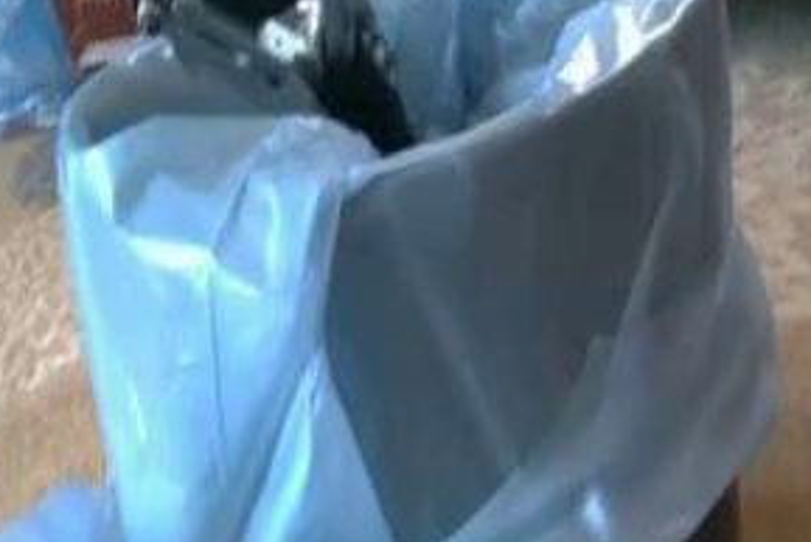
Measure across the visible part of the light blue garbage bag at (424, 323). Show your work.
Actual size ≈ 21.3 cm
Endpoints: (66, 227), (773, 418)
Size in pixels = √((773 - 66)² + (418 - 227)²) = 732 px
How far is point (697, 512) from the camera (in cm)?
25.0
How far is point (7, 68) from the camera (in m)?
1.195
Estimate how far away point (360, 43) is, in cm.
32.4
